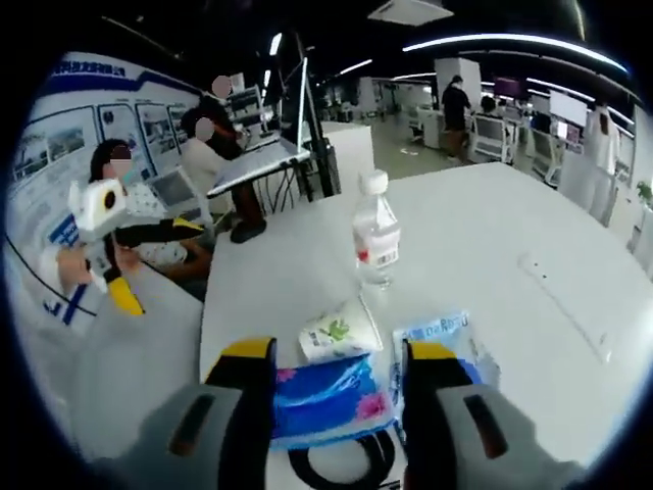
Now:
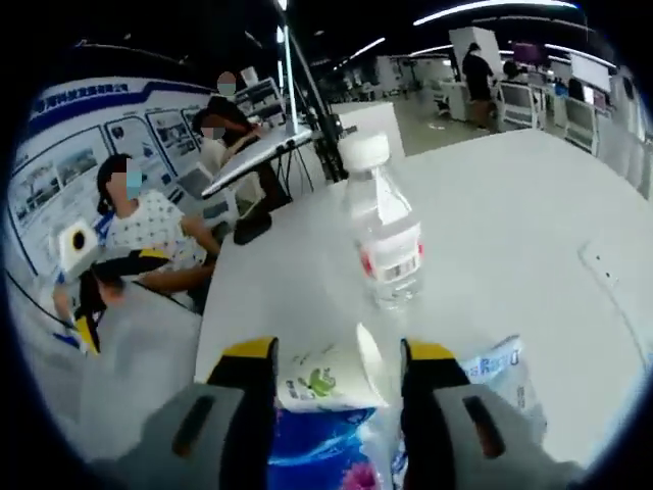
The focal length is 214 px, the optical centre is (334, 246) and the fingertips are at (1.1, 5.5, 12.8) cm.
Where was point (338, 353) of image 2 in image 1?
[349, 309]
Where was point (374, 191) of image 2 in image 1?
[375, 207]
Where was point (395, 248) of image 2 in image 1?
[385, 243]
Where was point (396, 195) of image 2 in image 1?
[388, 211]
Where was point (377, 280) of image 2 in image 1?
[369, 265]
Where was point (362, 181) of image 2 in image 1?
[364, 197]
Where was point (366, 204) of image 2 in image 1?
[368, 213]
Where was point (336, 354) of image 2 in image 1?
[347, 310]
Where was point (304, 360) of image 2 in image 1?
[322, 318]
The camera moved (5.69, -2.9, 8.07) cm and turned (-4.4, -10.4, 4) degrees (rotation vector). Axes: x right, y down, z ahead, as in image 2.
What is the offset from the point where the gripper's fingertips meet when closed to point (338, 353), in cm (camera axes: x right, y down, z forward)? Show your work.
Same point in image 1: (349, 309)
Lens distortion: too large to triangulate
Depth by eye ≈ 14.0 cm
Right of the camera ≈ 0.3 cm
Down from the camera ≈ 7.8 cm
From the fingertips = (right, down, depth) − fingertips = (0.3, 7.8, 14.0) − (1.1, 5.5, 12.8) = (-0.8, 2.3, 1.2) cm
Between the fingers? no
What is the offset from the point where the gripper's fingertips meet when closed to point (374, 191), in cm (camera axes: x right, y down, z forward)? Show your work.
Same point in image 1: (375, 207)
Lens distortion: small
Without the rotation = (375, 207) rotated by (4.4, 10.4, -4) degrees = (415, 183)
Parallax in x = 415 − 374 = 41 px
Pixels from centre = 415 − 334 = 81 px
Depth = (focal length × move right − pixels from centre × move ahead) ÷ parallax = (214 × 5.69 − 81 × 8.07) ÷ 41 = (1217.66 − 653.67) ÷ 41 = 563.99 ÷ 41 = 13.8 cm
Right of the camera ≈ 2.7 cm
Down from the camera ≈ -3.7 cm
From the fingertips = (right, down, depth) − fingertips = (2.7, -3.7, 13.8) − (1.1, 5.5, 12.8) = (1.6, -9.2, 1.0) cm
Between the fingers? no
